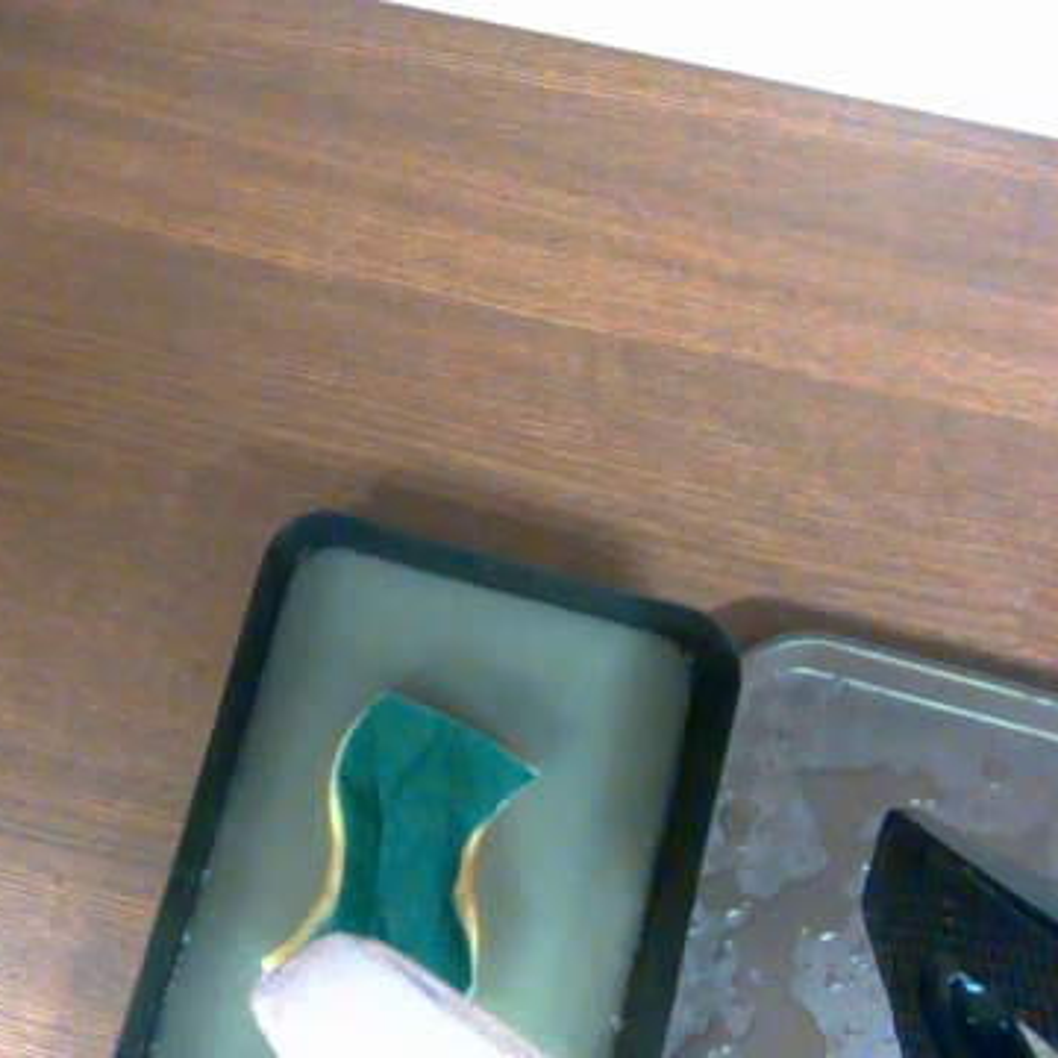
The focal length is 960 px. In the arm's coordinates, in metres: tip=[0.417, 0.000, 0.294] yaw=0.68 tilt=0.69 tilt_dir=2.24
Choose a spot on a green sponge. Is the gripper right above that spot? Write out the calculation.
Green sponge: at (424, 777)
Where the gripper would land: (394, 785)
Gap right in the image ≈ 0.012 m
Gap up in the image ≈ 0.003 m
Image right, in the arm's axes = (cos(yaw), sin(yaw)) = (cos(0.68), sin(0.68)) = (0.778, 0.629)
Image up, in the arm's axes = (-sin(yaw), cos(yaw)) = (-0.629, 0.778)
Move = gap right * image right + gap up * image up = 0.012 * (0.778, 0.629) + 0.003 * (-0.629, 0.778) = (0.007, 0.010) m
New position = tip + move = (0.417, 0.000) + (0.007, 0.010) = (0.424, 0.010) m
Distance to move = sqrt(0.007^2 + 0.010^2) = 0.012 m
Lined up (within 0.02 m)? 0.012 < 0.02, so yes
